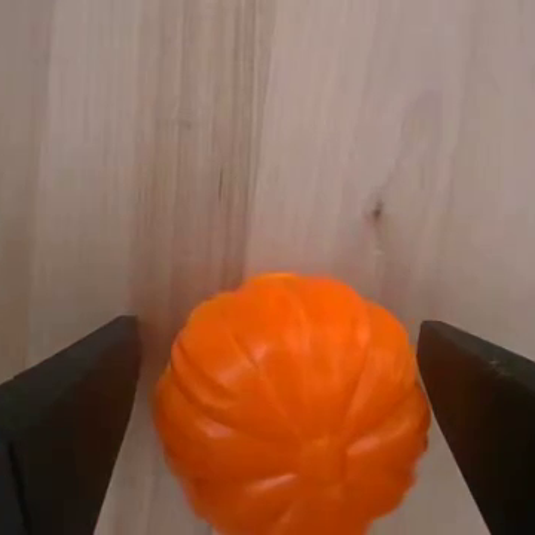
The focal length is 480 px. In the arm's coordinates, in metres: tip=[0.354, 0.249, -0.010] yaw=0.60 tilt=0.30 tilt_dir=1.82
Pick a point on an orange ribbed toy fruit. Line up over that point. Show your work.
Orange ribbed toy fruit: pixel (290, 401)
Where the gripper would land: (286, 345)
Gap right in the image ≈ -0.006 m
Gap up in the image ≈ 0.000 m
Image right, in the arm's axes = (cos(yaw), sin(yaw)) = (cos(0.60), sin(0.60)) = (0.825, 0.565)
Image up, in the arm's axes = (-sin(yaw), cos(yaw)) = (-0.565, 0.825)
Move = gap right · image right + gap up · image up = -0.006 · (0.825, 0.565) + 0.000 · (-0.565, 0.825) = (-0.005, -0.003) m
Target = tip + move = (0.354, 0.249) + (-0.005, -0.003) = (0.349, 0.246) m
Distance to move = √((-0.005)² + (-0.003)²) = 0.006 m
Lined up already (within 0.02 m)? 0.006 < 0.02, so yes
